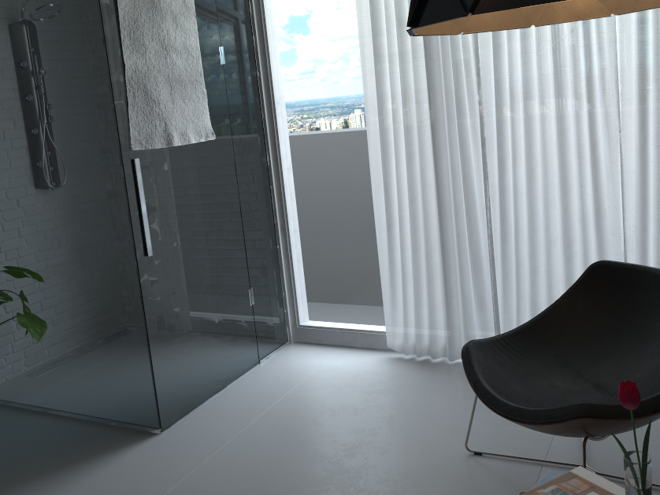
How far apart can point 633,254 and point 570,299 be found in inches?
22.9

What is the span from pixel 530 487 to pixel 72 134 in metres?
2.37

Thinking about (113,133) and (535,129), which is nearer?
(113,133)

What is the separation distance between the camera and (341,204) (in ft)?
13.0

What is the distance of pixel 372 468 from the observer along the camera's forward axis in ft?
9.16

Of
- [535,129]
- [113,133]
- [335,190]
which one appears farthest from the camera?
[335,190]

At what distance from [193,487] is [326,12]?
247 centimetres

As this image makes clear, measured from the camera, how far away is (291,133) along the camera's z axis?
400 centimetres

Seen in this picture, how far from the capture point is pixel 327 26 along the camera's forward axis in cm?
374

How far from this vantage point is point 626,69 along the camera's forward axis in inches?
119

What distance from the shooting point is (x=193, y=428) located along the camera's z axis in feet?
10.7

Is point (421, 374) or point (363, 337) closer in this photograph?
point (421, 374)

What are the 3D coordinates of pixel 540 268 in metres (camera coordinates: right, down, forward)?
(1.02, 0.10, 3.43)

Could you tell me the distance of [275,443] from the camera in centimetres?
306

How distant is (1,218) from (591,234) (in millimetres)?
2869

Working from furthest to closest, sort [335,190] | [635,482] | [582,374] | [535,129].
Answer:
[335,190] → [535,129] → [582,374] → [635,482]

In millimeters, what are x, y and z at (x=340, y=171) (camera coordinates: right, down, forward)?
(60, -428, 3917)

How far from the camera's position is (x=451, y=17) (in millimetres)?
1263

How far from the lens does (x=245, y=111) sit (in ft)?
12.5

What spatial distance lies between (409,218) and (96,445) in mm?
1888

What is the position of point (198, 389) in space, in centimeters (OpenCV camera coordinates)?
(-66, 70, 348)

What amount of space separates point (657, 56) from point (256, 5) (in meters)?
2.08
